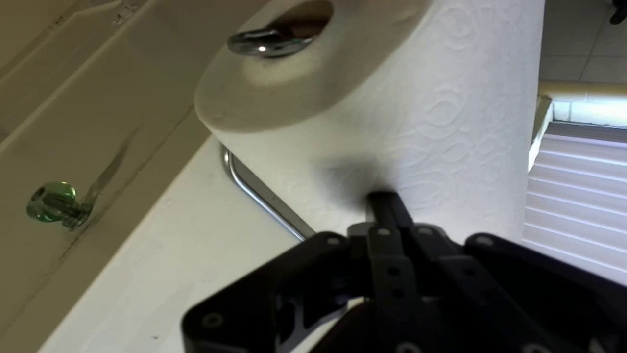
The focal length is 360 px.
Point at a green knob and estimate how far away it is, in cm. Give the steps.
Location: (53, 206)
Edge pixels: (53, 221), (68, 184)
Size in the image = √((68 − 53)² + (221 − 184)²) = 40 px
Physical size ≈ 2.5 cm
Distance = focal length × physical size / size in the image = 360 × 2.5 / 40 = 22.5 cm
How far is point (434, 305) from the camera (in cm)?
9.4
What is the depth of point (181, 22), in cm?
42.8
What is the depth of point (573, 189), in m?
0.423
